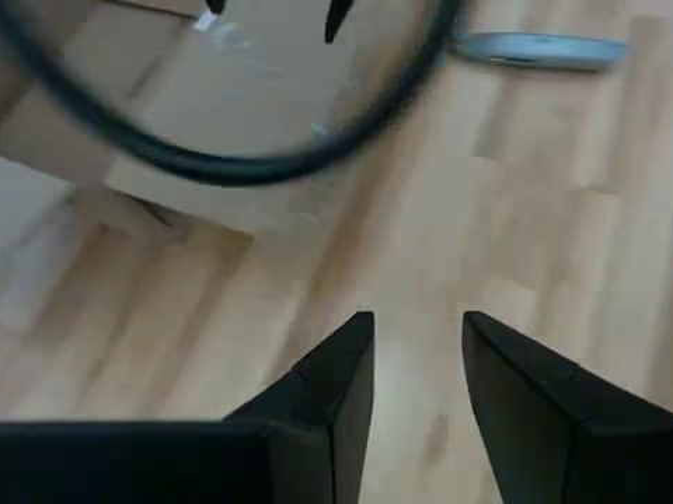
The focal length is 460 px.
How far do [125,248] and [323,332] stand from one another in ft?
0.674

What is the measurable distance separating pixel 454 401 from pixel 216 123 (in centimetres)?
26.3

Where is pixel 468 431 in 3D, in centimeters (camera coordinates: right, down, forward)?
(9.5, 12.9, 31.5)

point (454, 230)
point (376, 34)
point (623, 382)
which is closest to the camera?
point (623, 382)

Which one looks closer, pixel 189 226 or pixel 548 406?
pixel 548 406

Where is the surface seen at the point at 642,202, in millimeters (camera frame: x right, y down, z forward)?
(254, -42, 352)

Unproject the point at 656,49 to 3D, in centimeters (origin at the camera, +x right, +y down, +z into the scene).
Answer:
(30.7, -19.5, 40.6)

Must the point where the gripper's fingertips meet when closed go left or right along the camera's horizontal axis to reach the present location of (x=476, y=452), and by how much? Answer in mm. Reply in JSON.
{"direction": "right", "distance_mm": 77}

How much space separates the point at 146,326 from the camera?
40.0cm

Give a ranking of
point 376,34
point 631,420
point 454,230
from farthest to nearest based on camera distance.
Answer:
point 376,34 → point 454,230 → point 631,420

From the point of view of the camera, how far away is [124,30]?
21.90 inches

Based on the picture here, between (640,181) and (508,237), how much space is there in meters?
0.124

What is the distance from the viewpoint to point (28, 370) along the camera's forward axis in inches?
15.97

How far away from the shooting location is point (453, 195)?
1.276 ft

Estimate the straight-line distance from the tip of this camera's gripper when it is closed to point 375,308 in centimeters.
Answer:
25.8

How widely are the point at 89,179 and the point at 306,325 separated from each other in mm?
275

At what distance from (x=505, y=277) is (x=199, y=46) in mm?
298

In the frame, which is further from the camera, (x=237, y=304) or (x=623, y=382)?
(x=237, y=304)

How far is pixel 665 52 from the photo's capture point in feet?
1.320

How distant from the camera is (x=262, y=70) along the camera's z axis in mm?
340

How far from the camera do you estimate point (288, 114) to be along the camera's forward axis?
1.054 ft

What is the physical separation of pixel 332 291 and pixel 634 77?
344mm

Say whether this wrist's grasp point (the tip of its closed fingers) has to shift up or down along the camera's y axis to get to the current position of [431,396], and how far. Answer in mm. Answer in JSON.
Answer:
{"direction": "down", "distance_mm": 87}

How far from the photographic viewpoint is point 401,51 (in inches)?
17.82

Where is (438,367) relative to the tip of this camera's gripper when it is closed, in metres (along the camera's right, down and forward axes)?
(0.056, 0.067, 0.229)

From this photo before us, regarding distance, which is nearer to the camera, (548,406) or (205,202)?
(548,406)

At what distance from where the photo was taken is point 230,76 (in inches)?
13.54
